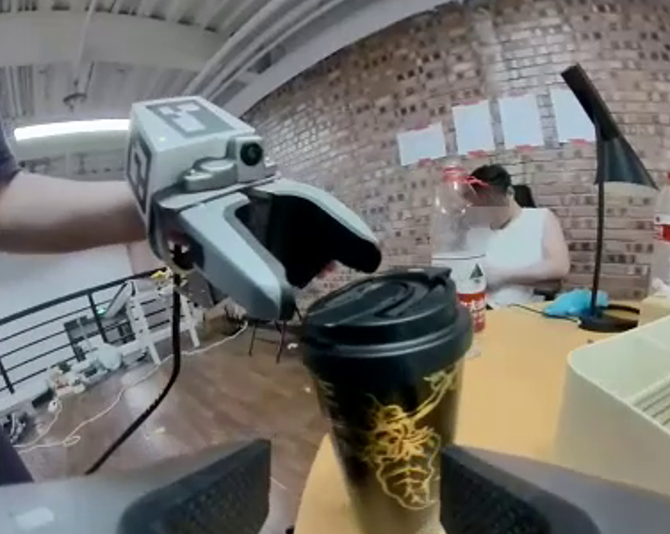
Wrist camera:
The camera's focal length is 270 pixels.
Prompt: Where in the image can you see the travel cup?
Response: (392, 445)

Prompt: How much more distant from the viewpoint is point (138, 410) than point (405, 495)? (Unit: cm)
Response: 152.3 cm.

